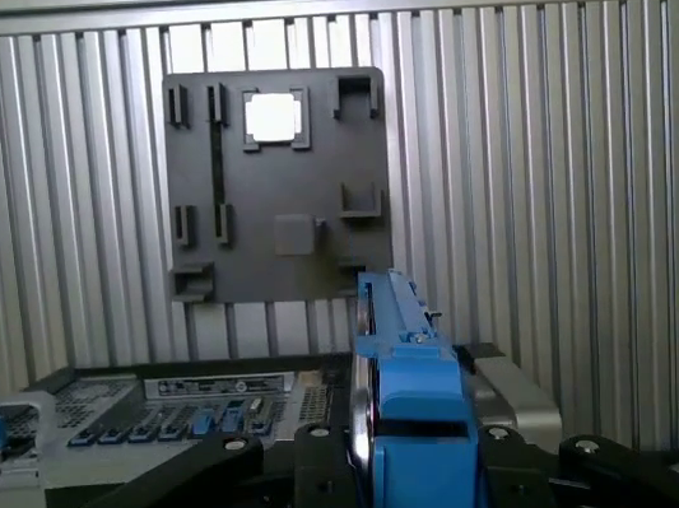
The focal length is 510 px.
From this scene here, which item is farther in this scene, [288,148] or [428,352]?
[288,148]

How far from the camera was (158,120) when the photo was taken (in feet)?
1.575

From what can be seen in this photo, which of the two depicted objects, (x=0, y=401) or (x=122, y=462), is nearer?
(x=122, y=462)

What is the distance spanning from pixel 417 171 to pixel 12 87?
392 mm

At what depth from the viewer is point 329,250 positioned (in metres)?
0.480

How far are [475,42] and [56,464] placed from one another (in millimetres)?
484

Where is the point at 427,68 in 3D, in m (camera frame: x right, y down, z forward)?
(0.084, -0.178, 0.478)

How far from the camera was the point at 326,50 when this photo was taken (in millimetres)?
477

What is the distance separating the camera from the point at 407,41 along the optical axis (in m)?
0.476

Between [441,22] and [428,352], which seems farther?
[441,22]

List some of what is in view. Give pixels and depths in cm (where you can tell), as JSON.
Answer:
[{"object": "disk", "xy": [394, 318]}, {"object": "tray", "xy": [280, 190], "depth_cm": 47.7}]

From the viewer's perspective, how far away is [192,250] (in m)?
0.475

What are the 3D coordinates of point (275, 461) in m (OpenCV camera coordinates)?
(-0.014, 0.047, 0.115)

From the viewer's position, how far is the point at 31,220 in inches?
19.09

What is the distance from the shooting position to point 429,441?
11.0 centimetres

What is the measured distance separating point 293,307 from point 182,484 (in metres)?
0.392

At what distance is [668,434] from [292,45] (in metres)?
0.534

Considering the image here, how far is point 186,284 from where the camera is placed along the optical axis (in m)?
0.461
